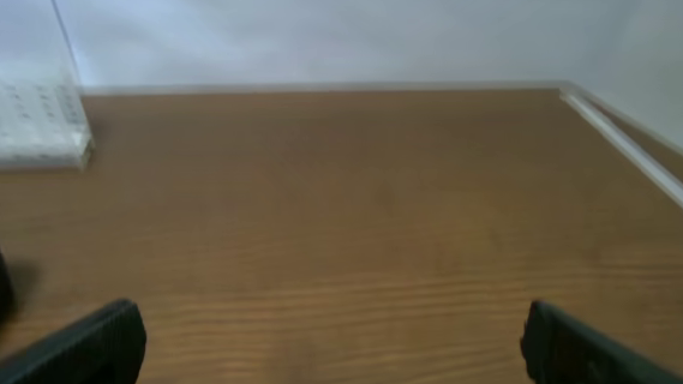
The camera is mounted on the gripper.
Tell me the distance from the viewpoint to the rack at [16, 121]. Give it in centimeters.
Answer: 37.1 centimeters
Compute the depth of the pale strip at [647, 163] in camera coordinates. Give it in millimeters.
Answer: 494 millimeters
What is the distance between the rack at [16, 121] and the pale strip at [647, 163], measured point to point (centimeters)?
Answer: 70.5 centimeters
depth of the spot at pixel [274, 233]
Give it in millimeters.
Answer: 340 millimeters
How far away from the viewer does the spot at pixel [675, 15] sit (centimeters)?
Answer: 64.0 centimeters
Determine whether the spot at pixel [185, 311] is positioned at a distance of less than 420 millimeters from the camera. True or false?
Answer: True
